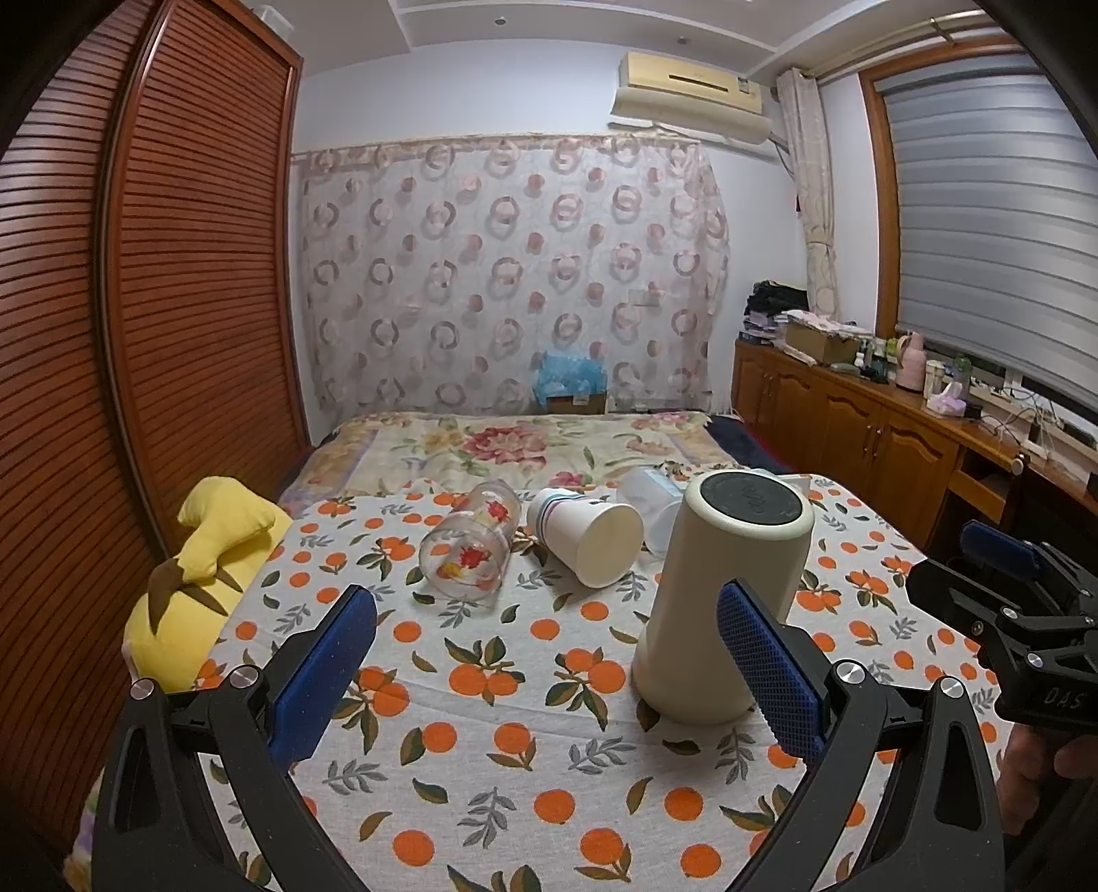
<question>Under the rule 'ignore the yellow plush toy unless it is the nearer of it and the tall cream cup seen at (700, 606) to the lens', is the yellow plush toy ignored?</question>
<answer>yes</answer>
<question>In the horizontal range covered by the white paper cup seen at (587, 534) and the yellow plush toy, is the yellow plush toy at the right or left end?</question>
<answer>left</answer>
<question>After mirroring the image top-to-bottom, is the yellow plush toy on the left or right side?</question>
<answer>left</answer>
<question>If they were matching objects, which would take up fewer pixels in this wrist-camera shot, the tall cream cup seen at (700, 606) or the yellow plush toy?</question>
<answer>the yellow plush toy</answer>
